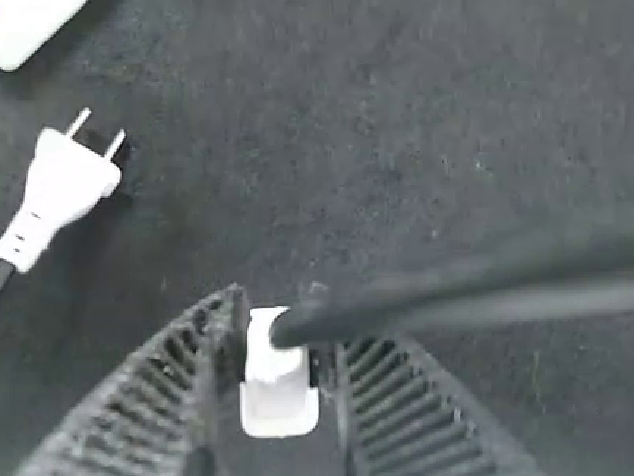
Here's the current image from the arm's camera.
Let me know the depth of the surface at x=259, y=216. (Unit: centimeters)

19.4 cm

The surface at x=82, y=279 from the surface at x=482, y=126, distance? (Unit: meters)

0.126 m

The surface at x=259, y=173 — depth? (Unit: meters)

0.198 m

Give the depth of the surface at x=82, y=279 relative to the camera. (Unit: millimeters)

189 mm

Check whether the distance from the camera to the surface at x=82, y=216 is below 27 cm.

yes

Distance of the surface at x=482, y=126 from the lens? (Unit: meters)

0.203 m

